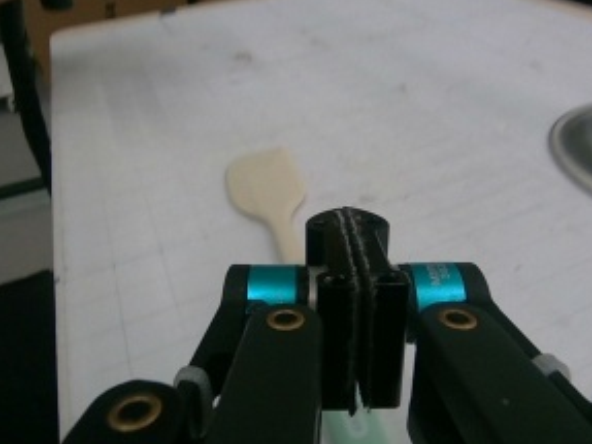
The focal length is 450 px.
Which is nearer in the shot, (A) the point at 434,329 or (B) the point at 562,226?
(A) the point at 434,329

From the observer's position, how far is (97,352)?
18.1 cm

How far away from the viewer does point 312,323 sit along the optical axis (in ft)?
0.208

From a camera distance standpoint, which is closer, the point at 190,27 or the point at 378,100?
the point at 378,100

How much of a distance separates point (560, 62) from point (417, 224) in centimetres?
25.1

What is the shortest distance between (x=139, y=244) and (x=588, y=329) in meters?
0.206

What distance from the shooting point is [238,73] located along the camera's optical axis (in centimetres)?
39.3

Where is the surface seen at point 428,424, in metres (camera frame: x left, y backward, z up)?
(-0.020, -0.067, -0.030)

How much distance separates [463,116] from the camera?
311 millimetres

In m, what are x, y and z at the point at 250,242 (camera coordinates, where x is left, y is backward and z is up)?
(0.023, -0.225, -0.010)

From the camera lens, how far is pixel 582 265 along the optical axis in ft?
0.657

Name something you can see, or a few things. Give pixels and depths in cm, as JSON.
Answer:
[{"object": "blade", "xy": [267, 186], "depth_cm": 26.0}]

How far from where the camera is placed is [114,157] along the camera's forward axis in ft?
0.970

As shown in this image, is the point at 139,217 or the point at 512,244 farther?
the point at 139,217

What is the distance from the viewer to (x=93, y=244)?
0.760 feet

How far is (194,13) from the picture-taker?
0.541m

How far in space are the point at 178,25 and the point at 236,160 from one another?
1.004 feet
